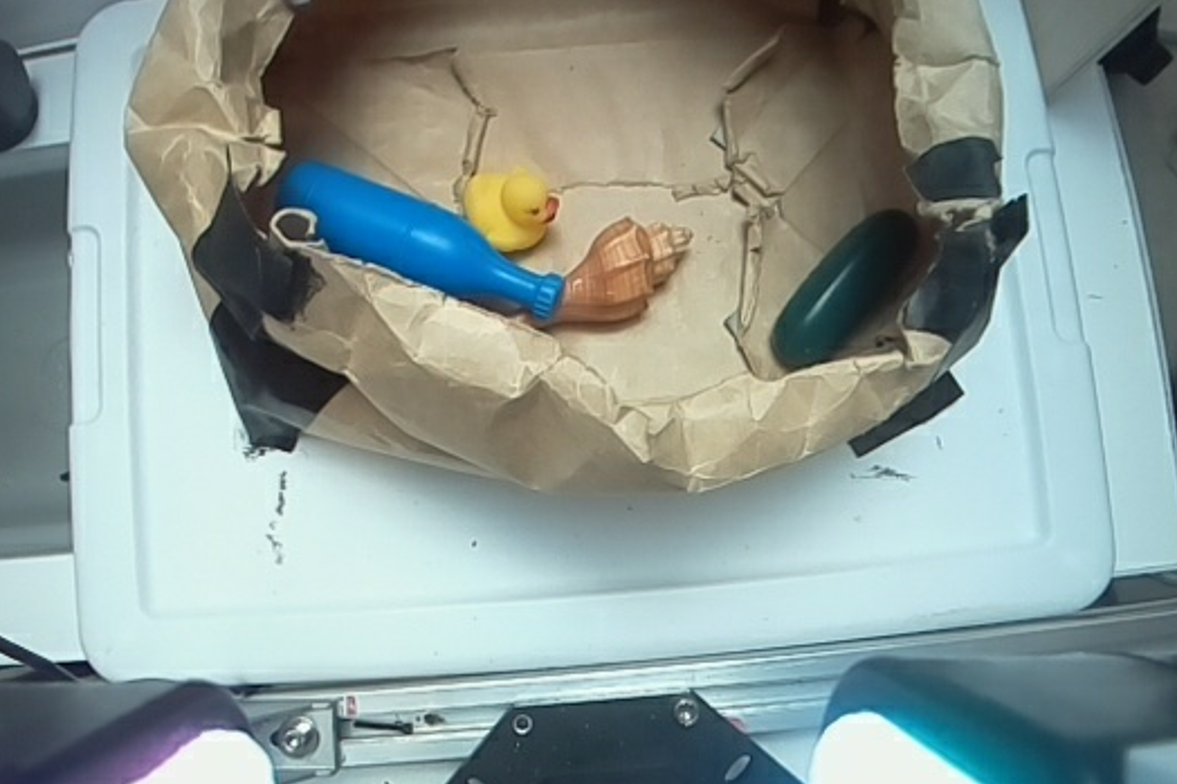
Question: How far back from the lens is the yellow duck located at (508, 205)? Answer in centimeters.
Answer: 28.6

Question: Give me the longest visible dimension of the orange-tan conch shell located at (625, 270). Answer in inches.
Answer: 1.9

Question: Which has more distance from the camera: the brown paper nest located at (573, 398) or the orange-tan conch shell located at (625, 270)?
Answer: orange-tan conch shell

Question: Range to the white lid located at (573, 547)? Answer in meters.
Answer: 0.289

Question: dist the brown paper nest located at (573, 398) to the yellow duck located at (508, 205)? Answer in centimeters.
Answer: 12.9

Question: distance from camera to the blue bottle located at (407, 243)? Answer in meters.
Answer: 0.274

